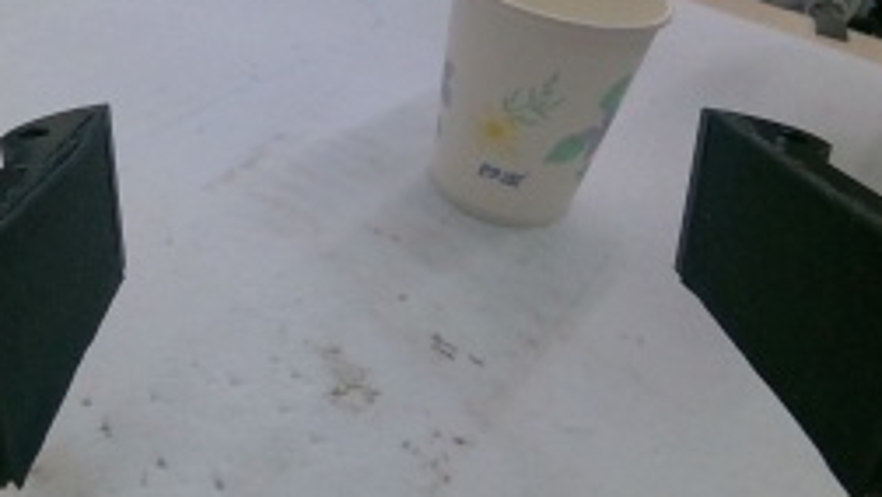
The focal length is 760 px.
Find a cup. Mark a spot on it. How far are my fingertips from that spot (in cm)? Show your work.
Where the fingertips would meet: at (397, 192), depth ≈ 11.4 cm
Cup: at (544, 99), depth ≈ 23.1 cm
Ahead = object depth − fingertip depth = 23.1 − 11.4 = 11.7 cm
Right of the fingertips ≈ 5.5 cm
Down from the fingertips ≈ -2.0 cm
Distance = √(ahead² + right² + down²) = √(11.7² + 5.5² + (-2.0)²) = 13.1 cm
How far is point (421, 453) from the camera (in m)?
0.184
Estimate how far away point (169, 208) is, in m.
0.251
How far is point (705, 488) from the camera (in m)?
0.186
